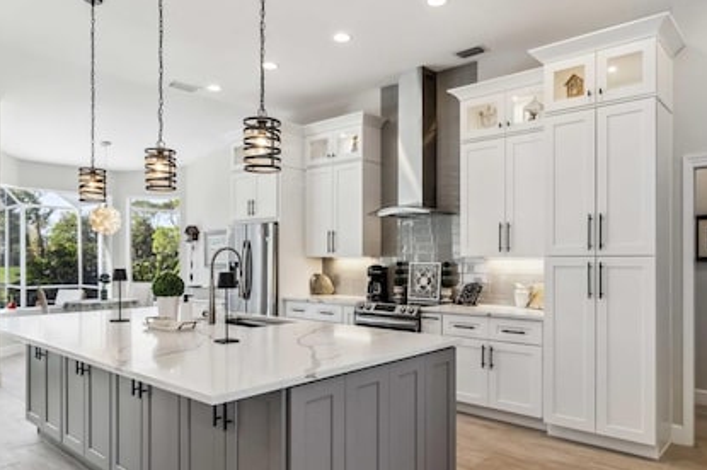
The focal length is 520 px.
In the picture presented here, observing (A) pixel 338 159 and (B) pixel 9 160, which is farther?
(B) pixel 9 160

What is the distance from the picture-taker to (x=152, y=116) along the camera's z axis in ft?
22.8

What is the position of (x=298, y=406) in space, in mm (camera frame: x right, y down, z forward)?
(-211, 668, 1988)

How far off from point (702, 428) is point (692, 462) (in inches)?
34.1

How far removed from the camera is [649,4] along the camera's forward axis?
4.01 m

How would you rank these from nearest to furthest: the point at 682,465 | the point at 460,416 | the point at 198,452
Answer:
the point at 198,452 → the point at 682,465 → the point at 460,416

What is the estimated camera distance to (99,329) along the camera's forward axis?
10.8 ft

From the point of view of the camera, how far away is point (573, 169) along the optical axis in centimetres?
383

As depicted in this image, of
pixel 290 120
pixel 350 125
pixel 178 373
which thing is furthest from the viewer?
pixel 290 120

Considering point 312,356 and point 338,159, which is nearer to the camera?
point 312,356

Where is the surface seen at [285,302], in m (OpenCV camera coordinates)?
(-0.76, 0.77, 5.87)

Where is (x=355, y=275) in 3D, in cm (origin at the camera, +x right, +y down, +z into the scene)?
(3, 48, 605)

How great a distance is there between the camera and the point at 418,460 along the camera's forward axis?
8.40ft

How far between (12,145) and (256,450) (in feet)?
27.2

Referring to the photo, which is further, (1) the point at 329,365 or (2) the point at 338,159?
(2) the point at 338,159

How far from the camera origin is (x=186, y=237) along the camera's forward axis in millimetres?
9444

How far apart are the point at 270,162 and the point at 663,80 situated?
9.22ft

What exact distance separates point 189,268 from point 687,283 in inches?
307

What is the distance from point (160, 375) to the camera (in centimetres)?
195

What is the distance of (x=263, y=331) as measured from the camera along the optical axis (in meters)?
3.17

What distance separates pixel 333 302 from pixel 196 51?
268 cm

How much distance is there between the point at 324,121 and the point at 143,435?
13.5 feet

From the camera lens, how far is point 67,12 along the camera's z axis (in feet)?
13.8
